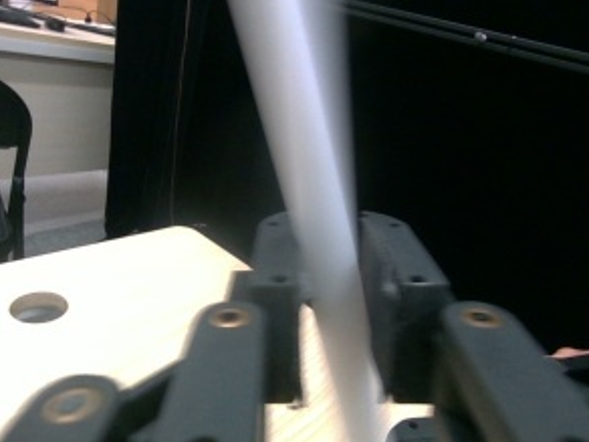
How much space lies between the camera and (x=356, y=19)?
45.42 inches

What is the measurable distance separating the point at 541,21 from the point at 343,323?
1043 mm

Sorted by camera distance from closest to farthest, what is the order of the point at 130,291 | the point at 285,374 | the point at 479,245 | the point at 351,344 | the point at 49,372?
the point at 285,374
the point at 351,344
the point at 49,372
the point at 130,291
the point at 479,245

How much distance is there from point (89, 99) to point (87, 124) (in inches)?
3.52

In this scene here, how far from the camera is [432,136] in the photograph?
1.085 metres

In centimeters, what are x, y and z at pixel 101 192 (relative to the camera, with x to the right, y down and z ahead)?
(-78.1, -11.4, 175.9)

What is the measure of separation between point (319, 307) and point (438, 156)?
3.470 feet

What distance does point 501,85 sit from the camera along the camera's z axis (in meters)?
0.970

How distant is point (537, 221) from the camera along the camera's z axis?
0.971 metres

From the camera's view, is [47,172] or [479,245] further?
[47,172]

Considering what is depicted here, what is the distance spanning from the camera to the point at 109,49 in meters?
1.541

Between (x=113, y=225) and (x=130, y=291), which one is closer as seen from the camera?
(x=130, y=291)

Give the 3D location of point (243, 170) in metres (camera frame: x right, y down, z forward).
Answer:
(-0.169, -0.164, 1.431)

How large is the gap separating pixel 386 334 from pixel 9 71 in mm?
1588

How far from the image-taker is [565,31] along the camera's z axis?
0.884m

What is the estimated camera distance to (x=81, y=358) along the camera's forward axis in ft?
1.231

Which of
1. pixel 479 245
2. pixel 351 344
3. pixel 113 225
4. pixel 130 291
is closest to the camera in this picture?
pixel 351 344

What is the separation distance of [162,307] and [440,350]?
0.430 metres

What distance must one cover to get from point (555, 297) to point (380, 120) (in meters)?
0.592

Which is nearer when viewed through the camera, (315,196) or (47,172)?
(315,196)

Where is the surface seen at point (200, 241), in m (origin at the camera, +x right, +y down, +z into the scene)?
(-0.132, 0.028, 0.615)

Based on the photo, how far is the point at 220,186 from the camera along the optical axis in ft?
4.925

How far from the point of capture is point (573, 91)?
35.07 inches
